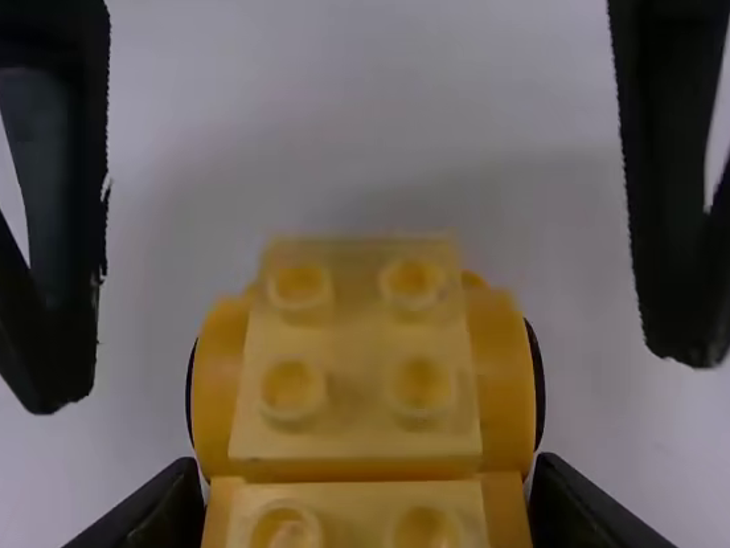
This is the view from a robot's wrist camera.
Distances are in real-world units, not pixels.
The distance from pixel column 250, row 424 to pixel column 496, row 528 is four centimetres.
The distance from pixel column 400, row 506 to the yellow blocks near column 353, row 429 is one centimetre.
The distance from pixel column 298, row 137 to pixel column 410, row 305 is eleven centimetres.
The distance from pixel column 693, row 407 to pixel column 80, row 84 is fourteen centimetres.
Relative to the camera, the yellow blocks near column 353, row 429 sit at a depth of seven centimetres.
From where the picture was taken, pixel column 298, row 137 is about seventeen centimetres away.
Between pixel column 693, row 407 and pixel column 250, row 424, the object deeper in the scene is pixel column 693, row 407.
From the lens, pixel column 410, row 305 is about seven centimetres away.
